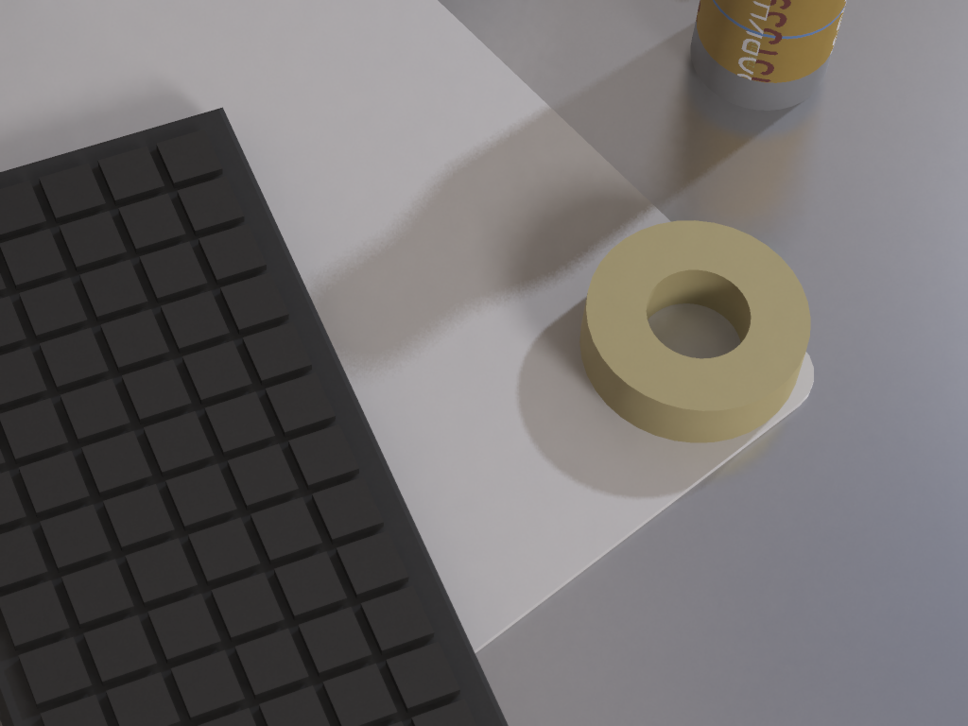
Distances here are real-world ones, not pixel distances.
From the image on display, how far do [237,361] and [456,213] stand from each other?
97 millimetres

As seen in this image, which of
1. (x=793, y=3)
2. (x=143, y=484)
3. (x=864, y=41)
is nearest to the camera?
(x=143, y=484)

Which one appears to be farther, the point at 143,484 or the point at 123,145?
the point at 123,145

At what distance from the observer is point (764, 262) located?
0.90 m

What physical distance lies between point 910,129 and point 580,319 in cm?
13.6

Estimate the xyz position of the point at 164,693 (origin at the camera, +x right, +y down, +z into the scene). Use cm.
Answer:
(-8.8, 9.2, 81.4)

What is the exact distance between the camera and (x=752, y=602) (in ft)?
2.83

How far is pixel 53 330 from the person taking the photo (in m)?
0.87

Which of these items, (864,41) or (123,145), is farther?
(864,41)

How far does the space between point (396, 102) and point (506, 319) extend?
0.291 ft

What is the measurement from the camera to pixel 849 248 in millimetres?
934

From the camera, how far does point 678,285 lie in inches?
35.62

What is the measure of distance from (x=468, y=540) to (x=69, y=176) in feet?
0.55

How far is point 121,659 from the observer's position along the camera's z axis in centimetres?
81.8

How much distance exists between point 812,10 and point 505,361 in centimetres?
14.7

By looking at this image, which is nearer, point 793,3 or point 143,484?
point 143,484

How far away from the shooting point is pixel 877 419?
901mm

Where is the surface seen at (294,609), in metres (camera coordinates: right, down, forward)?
(-0.054, 0.070, 0.830)

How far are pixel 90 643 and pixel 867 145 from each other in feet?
1.02

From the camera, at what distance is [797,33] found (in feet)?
3.04

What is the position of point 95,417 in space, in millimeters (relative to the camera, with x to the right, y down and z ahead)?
(-114, 16, 858)

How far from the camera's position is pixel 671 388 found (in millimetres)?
876

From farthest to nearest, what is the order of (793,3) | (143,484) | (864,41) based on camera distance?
(864,41) → (793,3) → (143,484)
